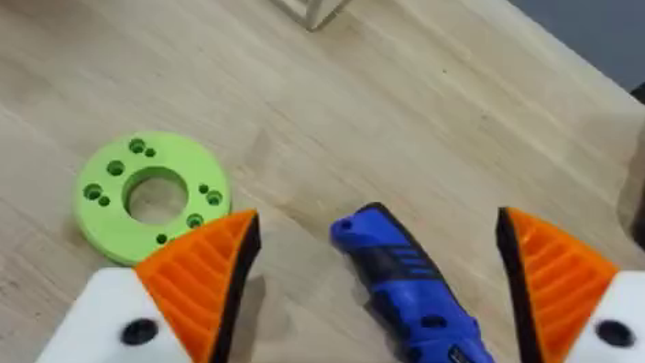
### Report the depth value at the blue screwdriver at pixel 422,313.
around 12.2 inches

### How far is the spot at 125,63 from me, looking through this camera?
around 14.4 inches

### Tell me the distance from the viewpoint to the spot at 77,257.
around 12.4 inches

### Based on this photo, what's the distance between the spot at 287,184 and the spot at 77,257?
around 5.5 inches

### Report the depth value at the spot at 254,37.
around 15.7 inches

